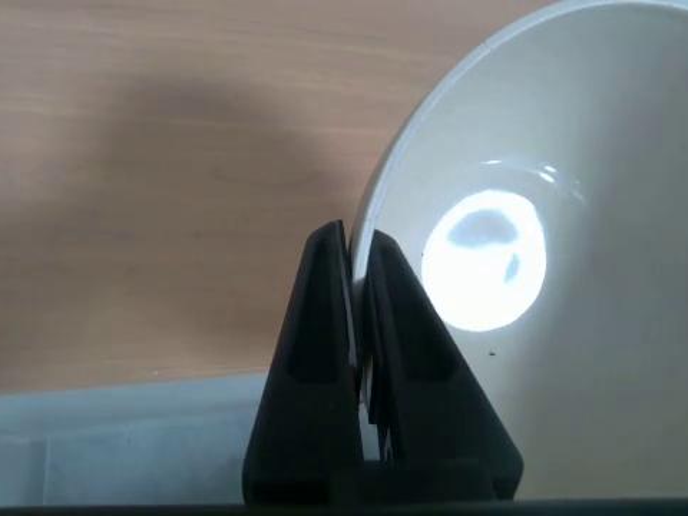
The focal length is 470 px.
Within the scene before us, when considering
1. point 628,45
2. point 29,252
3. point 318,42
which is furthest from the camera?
point 318,42

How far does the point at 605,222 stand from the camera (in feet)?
0.597

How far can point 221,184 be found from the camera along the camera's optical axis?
0.845ft

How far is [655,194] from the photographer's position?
0.566ft

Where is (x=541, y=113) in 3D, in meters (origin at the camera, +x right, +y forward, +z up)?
(0.065, 0.160, 0.048)

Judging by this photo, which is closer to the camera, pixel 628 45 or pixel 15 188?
pixel 628 45

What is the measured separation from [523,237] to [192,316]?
6.28 inches

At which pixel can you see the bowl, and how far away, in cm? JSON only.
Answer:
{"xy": [578, 245], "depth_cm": 18.5}

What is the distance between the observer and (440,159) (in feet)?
0.513

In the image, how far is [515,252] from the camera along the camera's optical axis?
185 millimetres

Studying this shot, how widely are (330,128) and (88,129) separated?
13.7 centimetres

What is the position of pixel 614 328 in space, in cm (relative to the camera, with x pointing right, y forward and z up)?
(10.0, 17.8, -2.6)

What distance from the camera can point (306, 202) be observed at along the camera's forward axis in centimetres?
27.2

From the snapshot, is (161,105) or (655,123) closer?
(655,123)

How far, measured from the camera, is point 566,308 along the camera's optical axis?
0.609 feet

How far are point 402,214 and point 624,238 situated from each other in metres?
0.089

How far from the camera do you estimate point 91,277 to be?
0.732 feet

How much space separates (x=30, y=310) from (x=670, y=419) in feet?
0.857
